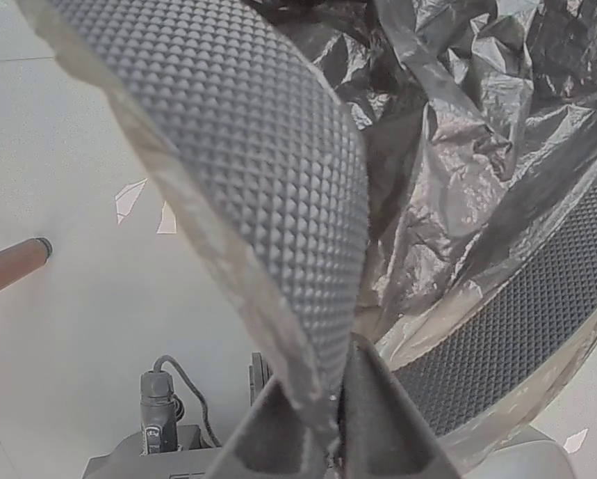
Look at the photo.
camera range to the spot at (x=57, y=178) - 0.299 m
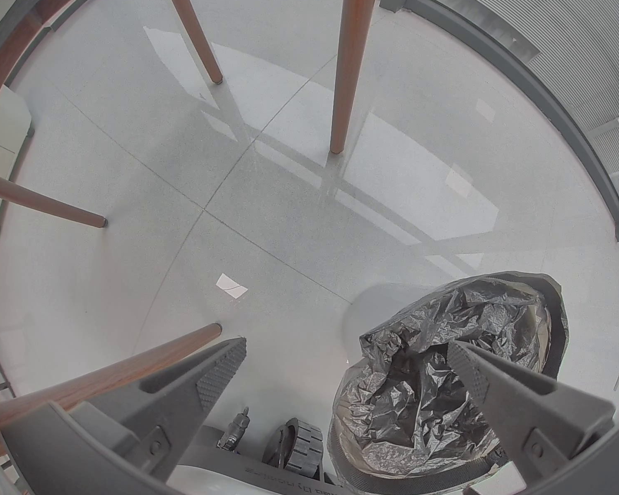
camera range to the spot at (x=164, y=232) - 0.408 m
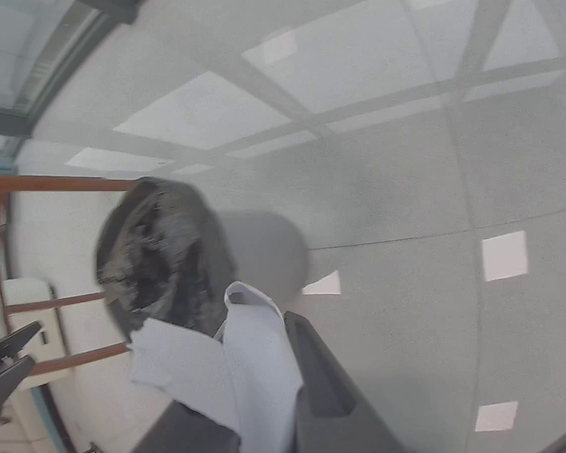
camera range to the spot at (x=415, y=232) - 0.394 m
